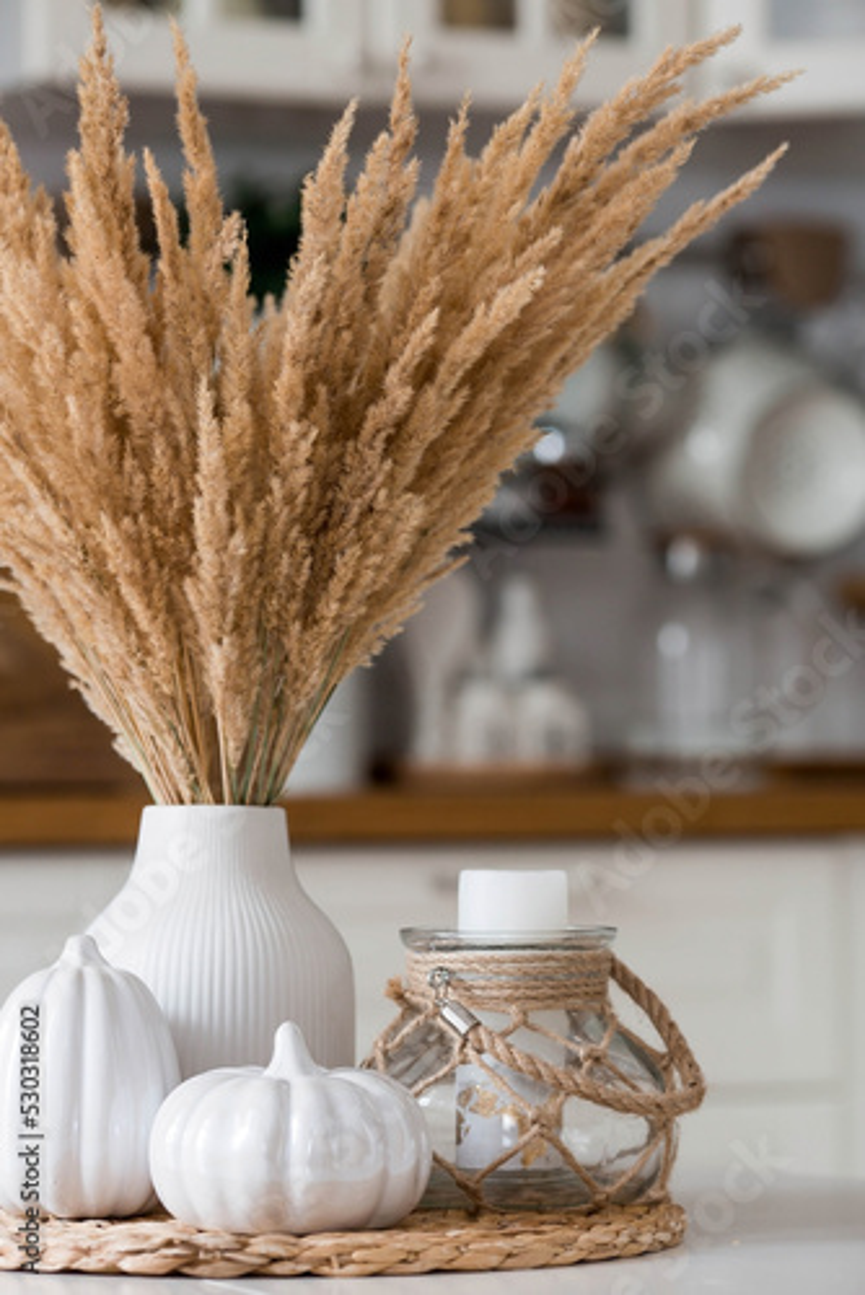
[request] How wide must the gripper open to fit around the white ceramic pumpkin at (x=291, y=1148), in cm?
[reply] Around 12.6 centimeters across.
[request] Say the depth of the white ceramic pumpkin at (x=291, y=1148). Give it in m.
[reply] Estimated at 1.392 meters.
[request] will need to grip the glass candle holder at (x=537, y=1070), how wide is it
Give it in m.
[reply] About 0.150 meters, judging by the image.
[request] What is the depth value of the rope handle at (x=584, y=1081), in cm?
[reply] Depth: 144.0 centimeters.
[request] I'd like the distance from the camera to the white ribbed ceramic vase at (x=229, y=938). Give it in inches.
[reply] Roughly 59.7 inches.
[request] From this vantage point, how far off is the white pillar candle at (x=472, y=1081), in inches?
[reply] The camera is 58.5 inches from the white pillar candle at (x=472, y=1081).
